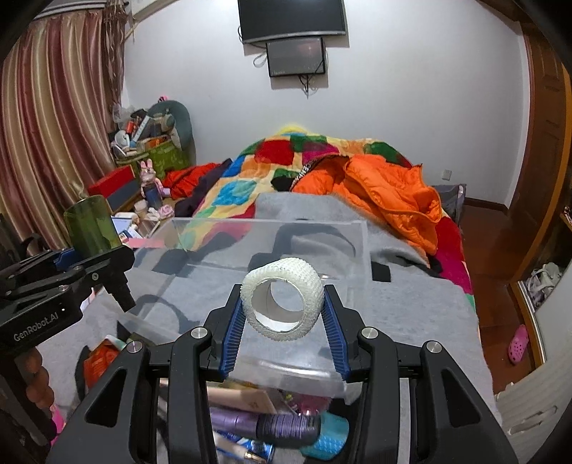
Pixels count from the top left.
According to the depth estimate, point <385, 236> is 15.5 inches from the camera.
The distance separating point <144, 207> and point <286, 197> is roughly 36.4 inches.
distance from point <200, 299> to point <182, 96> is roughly 76.2 inches
